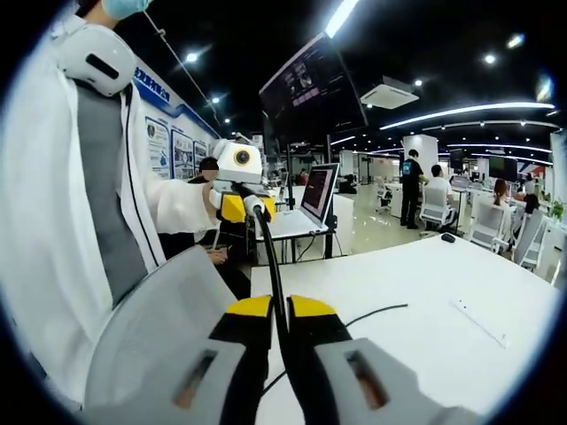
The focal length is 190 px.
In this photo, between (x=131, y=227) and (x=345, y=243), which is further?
(x=345, y=243)

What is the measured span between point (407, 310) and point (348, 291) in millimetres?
200

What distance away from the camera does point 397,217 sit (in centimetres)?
383.8

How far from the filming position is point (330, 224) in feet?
2.658

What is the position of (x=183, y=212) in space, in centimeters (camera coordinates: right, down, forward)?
(-20.5, -0.5, 34.7)

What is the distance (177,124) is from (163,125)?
1.593 ft

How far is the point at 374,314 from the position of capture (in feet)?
1.317

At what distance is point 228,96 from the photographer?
10.277 feet

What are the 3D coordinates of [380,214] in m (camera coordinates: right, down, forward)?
(2.441, 0.007, 4.276)

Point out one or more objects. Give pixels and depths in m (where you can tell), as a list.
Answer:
- cable (273, 282)
- gland (252, 206): 0.195 m

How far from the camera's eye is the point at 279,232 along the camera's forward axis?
0.699m

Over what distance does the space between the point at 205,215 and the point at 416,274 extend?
709 millimetres

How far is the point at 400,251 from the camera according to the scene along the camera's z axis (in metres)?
0.738

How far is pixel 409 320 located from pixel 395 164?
583.7 centimetres

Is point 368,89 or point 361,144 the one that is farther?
point 361,144

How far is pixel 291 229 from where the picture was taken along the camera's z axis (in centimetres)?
70.9

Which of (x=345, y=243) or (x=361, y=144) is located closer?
(x=345, y=243)

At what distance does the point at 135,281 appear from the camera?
0.679 ft
